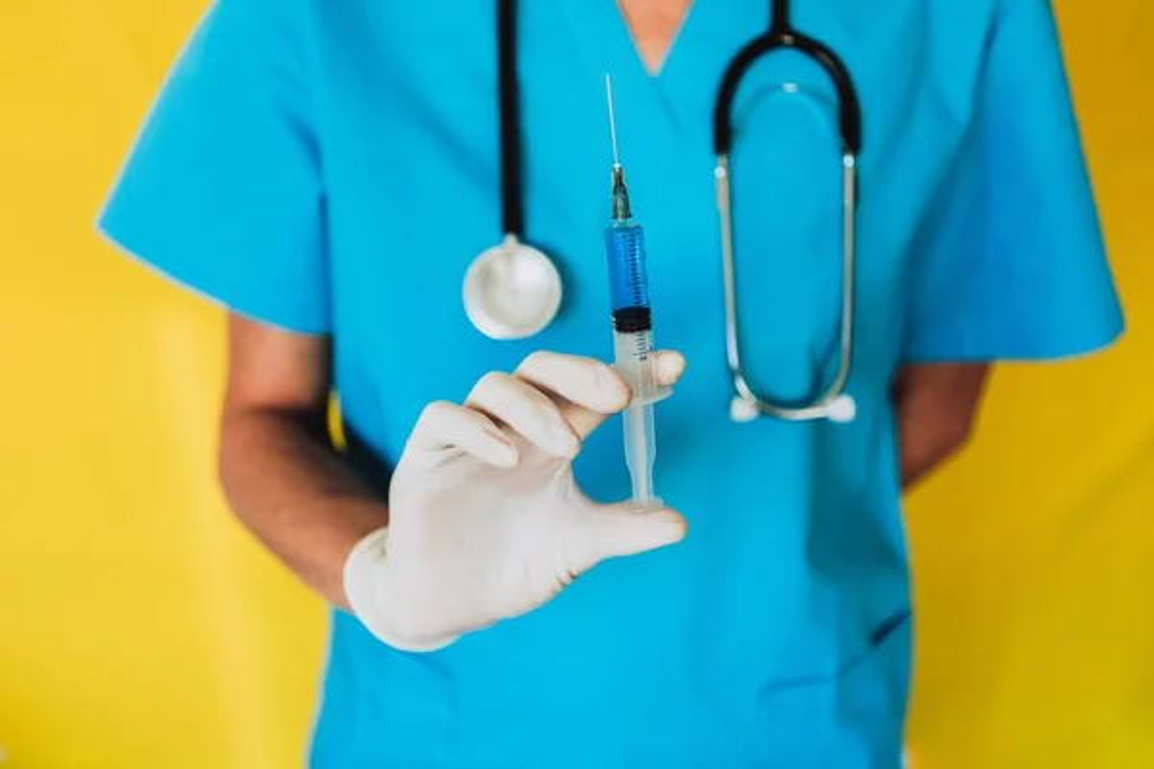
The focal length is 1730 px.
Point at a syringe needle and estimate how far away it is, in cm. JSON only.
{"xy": [612, 120], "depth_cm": 69.1}
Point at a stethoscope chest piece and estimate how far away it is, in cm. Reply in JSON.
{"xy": [512, 291], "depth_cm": 67.7}
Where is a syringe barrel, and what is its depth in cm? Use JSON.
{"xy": [627, 277], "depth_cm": 62.6}
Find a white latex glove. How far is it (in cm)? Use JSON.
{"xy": [499, 506], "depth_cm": 63.2}
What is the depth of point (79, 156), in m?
0.788
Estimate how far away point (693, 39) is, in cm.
69.8
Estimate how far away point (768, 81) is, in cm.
70.3
